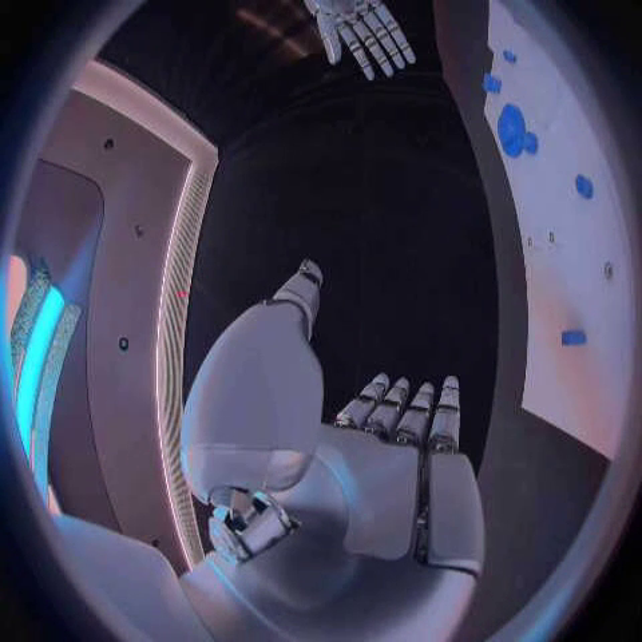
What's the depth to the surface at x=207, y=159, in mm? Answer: 917 mm
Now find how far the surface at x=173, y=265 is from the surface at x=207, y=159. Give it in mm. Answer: 644 mm
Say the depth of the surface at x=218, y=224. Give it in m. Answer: 0.92 m
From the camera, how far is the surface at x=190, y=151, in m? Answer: 0.83 m
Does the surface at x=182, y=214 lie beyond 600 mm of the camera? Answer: yep
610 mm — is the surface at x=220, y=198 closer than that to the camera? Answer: nope
